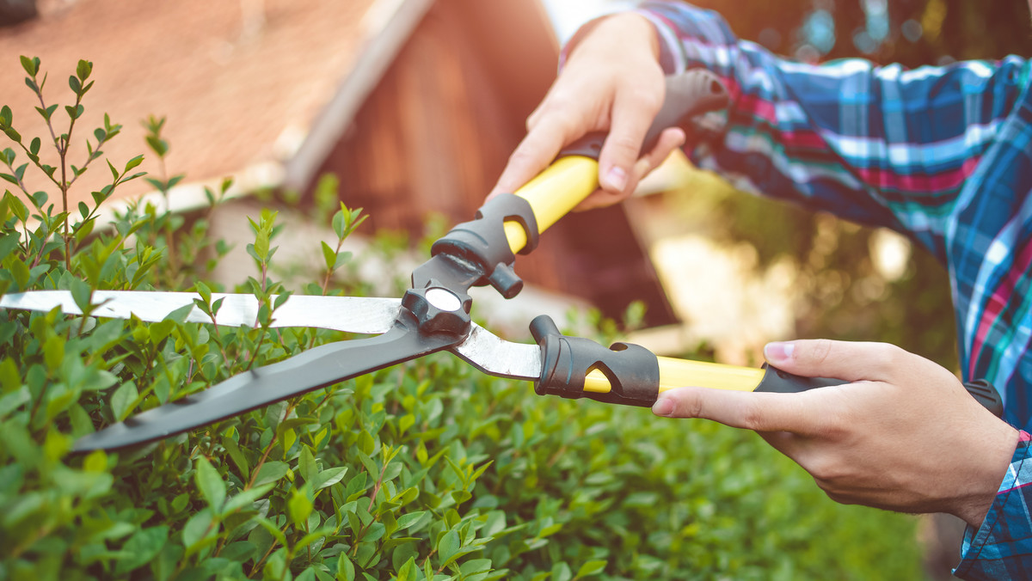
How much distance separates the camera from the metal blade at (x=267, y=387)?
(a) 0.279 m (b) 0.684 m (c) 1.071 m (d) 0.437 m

a

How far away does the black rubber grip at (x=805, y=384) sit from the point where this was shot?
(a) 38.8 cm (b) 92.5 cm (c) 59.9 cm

a

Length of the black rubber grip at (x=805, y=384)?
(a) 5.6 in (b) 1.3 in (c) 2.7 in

a

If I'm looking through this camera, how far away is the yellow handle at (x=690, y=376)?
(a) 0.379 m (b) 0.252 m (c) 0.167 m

a

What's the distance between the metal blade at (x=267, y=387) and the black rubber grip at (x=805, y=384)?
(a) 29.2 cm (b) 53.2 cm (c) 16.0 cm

a

